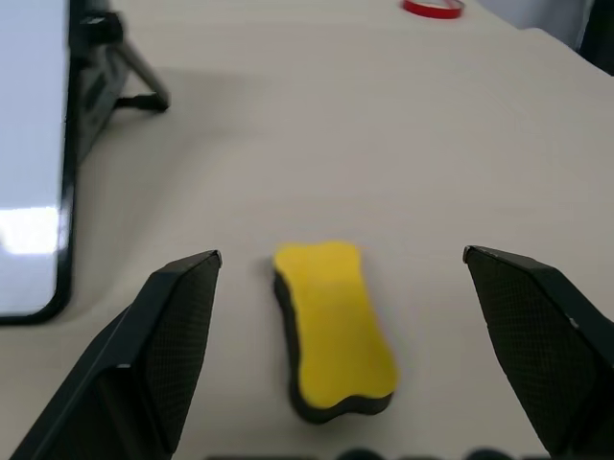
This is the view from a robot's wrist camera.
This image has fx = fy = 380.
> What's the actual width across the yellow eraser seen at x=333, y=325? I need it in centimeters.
3.8cm
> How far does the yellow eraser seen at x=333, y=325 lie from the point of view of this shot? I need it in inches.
5.7in
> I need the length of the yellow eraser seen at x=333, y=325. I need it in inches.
2.8in
